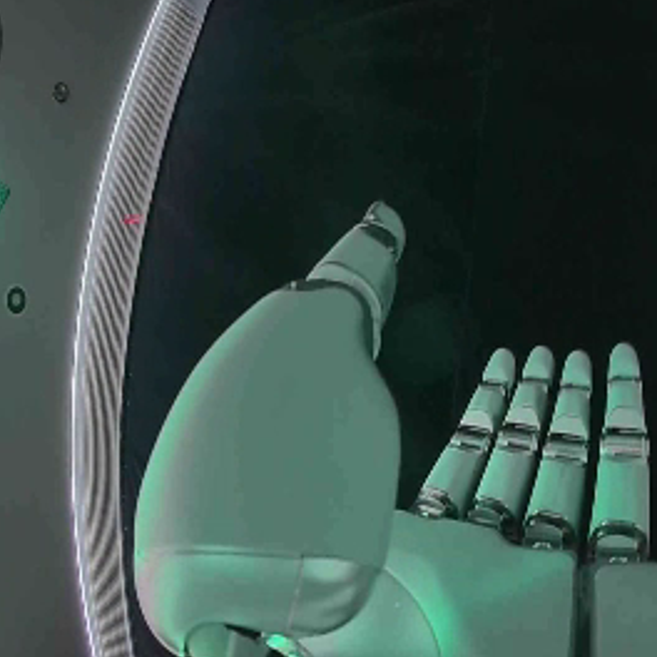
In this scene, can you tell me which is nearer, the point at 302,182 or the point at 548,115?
the point at 548,115

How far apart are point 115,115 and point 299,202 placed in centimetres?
111.7

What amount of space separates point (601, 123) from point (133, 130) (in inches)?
68.28

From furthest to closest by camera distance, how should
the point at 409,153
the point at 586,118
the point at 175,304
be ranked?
the point at 175,304 > the point at 409,153 > the point at 586,118

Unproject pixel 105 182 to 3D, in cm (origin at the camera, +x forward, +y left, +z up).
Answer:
(135.2, 103.8, 51.1)

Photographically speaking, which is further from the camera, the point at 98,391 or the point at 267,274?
the point at 98,391

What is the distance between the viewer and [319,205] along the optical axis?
803 millimetres

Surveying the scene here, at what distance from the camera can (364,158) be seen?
0.736 metres

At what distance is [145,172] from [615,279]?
1701mm

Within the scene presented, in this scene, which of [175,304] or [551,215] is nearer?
[551,215]

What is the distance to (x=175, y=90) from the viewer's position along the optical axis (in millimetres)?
1399

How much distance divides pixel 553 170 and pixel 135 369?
151.5cm

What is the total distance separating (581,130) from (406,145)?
0.358m

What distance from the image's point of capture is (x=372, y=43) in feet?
2.458

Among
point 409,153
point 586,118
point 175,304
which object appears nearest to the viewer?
point 586,118

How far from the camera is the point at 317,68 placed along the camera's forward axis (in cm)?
85.4

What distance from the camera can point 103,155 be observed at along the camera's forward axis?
1.341 meters

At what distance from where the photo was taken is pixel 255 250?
0.931 meters

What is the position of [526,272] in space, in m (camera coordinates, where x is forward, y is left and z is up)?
(0.491, -0.323, 0.075)

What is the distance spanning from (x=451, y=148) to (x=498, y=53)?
0.677 ft

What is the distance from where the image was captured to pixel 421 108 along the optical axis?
25.85 inches

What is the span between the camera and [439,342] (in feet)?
1.832

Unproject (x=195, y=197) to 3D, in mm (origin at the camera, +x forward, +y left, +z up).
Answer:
(1154, 486, 366)
